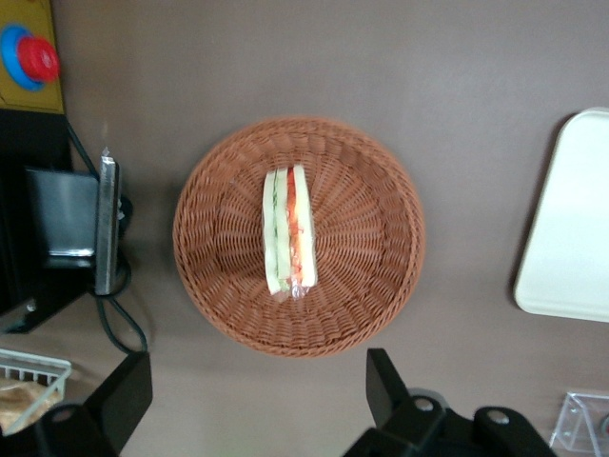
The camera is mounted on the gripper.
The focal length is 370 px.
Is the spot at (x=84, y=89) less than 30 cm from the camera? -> No
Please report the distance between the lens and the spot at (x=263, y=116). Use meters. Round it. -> That's 0.45 m.
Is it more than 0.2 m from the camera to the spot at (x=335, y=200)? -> Yes
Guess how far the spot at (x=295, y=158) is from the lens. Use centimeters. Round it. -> The depth is 45 cm.
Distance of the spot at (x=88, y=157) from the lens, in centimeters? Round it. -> I'd estimate 46 cm.
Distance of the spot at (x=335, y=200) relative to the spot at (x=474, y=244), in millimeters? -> roughly 197 mm
